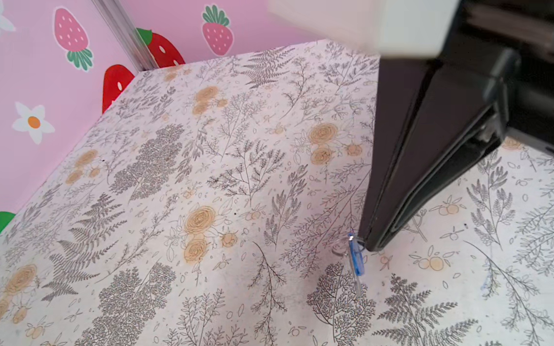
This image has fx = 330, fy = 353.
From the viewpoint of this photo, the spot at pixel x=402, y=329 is 0.230 meters away.
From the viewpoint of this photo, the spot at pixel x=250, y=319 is 0.280 meters away.
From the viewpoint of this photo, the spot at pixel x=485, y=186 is 0.291 meters away.
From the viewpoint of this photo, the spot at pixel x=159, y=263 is 0.366 meters away.
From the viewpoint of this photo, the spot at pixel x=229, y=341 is 0.272 meters away.
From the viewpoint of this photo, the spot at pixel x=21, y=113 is 0.602 meters away.
